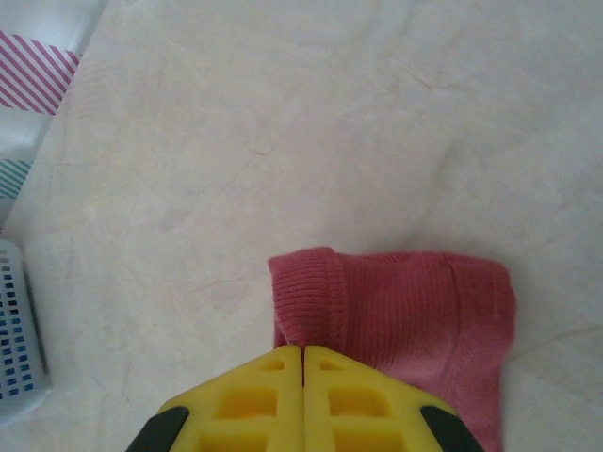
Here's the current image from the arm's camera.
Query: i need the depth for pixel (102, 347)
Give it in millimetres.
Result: about 322 millimetres
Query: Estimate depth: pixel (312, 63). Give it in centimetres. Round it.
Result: about 17 centimetres
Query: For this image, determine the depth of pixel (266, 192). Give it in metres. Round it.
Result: about 0.19 metres
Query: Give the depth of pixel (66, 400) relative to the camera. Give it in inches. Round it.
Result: about 15 inches
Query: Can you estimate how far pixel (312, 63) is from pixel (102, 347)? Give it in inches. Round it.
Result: about 12 inches
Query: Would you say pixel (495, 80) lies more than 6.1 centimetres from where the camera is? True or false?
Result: true
